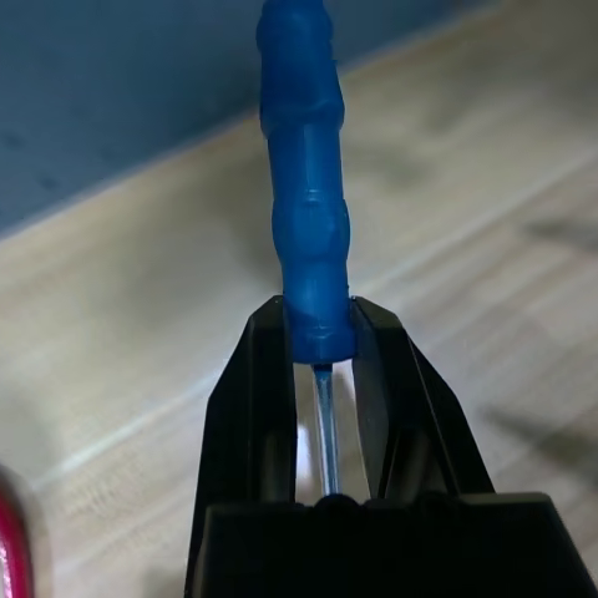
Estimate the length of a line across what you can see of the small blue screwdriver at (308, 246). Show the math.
True span ≈ 1.9 cm
Edge pixels: (277, 248), (348, 244)
Apparent span = √((348 - 277)² + (248 - 244)²) = 71 px
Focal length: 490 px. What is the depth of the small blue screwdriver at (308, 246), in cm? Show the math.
Distance from the camera = focal length · true span / apparent span = 490 · 1.9 / 71 = 13.1 cm
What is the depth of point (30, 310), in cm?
19.7
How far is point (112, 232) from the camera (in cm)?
20.8
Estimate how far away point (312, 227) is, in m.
0.128
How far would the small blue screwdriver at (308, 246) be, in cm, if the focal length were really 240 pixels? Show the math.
Distance from the camera = focal length · true span / apparent span = 240 · 1.9 / 71 = 6.4 cm
